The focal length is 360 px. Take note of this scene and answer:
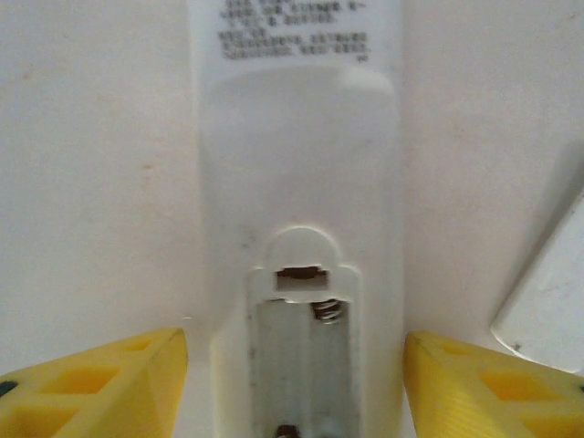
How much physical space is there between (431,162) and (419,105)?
0.01 meters

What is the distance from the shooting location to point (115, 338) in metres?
0.11

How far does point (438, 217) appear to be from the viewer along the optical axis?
0.10 m

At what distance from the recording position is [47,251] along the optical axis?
106mm

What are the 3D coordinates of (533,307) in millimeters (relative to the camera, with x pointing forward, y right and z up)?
(95, 65, -24)

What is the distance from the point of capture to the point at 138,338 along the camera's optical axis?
83 mm

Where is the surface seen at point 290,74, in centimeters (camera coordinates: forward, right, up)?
(8.0, 0.0, 3.2)

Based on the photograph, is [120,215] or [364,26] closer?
[364,26]

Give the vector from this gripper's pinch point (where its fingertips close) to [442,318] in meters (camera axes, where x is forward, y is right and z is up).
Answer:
(0.006, 0.041, 0.006)

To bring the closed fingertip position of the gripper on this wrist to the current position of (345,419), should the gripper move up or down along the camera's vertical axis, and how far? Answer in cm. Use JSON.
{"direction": "down", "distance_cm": 1.7}

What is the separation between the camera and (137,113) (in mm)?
99

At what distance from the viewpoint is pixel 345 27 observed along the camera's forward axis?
0.253 ft

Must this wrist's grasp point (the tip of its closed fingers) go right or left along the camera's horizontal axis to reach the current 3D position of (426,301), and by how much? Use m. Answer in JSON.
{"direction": "right", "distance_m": 0.037}

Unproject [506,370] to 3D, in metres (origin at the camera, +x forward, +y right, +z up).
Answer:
(0.070, 0.043, -0.030)

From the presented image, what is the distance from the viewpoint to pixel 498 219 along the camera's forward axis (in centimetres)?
9.5

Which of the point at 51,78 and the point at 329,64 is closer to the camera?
the point at 329,64

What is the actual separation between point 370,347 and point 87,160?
3.61 inches

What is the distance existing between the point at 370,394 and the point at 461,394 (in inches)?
1.11

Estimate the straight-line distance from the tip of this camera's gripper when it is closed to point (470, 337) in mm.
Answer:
49

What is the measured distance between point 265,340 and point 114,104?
2.98 inches

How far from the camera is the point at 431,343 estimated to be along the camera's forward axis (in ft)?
0.27

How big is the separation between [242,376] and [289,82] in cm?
7.1

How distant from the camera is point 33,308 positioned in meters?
0.11

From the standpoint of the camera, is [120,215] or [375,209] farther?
[120,215]
